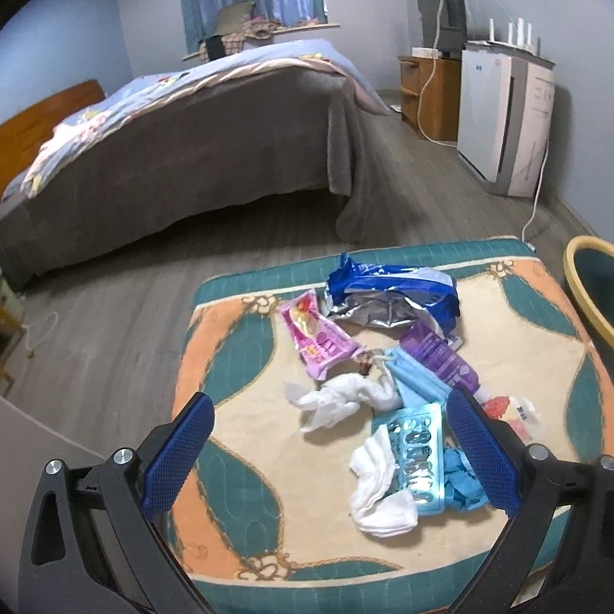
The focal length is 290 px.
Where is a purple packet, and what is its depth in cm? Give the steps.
Location: (440, 362)
Opposite edges: (432, 372), (451, 347)
Size in the image = sqrt((451 - 432)**2 + (372 - 347)**2) = 31 px
Physical size ~ 2.9 cm
Depth = focal length * physical size / size in the image = 290 * 2.9 / 31 = 27.1 cm
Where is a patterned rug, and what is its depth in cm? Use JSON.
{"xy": [247, 340], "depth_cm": 33.2}
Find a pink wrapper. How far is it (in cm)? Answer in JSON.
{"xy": [318, 338], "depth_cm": 30.9}
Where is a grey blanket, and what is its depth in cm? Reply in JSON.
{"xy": [181, 142], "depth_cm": 61.4}
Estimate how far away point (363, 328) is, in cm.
33.2
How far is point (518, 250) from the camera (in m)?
0.377
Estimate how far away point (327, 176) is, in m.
0.685
